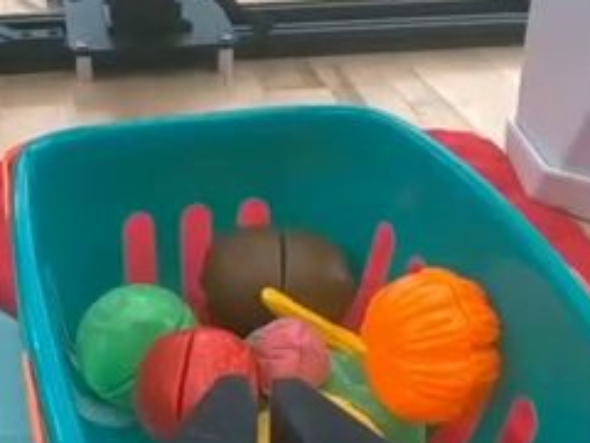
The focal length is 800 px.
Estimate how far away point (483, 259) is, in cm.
27.9
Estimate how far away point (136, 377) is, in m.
0.281
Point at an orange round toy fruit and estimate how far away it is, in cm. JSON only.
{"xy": [431, 326], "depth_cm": 25.9}
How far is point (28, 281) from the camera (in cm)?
23.1
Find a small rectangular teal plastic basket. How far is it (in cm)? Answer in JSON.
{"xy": [355, 180], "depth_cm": 34.8}
